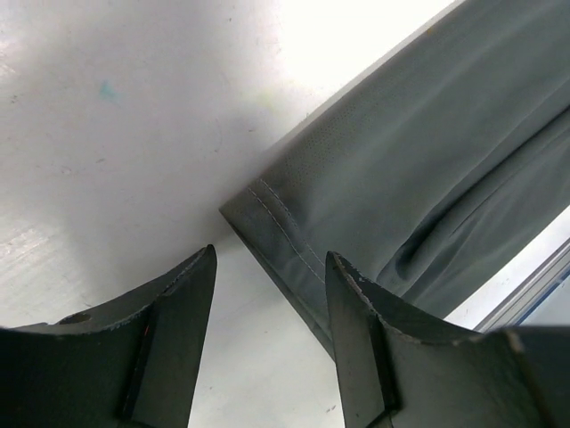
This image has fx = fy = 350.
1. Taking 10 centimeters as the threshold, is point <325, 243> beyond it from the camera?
Yes.
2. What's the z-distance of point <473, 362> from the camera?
4.0 centimeters.
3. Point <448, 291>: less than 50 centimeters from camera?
Yes.
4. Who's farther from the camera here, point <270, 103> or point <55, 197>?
Point <270, 103>.
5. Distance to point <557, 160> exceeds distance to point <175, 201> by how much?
13.8 centimeters.
